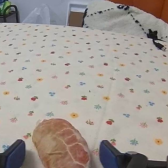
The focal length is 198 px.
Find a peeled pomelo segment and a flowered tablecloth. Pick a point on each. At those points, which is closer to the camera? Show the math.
Peeled pomelo segment: at (64, 157), depth ≈ 14.1 cm
Flowered tablecloth: at (82, 70), depth ≈ 26.8 cm
Comparison: 14.1 < 26.8
Closer to the camera: peeled pomelo segment
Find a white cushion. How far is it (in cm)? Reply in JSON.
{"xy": [138, 24], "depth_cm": 64.7}
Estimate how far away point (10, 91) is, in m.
0.23
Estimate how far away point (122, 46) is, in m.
0.33
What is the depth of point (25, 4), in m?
1.65
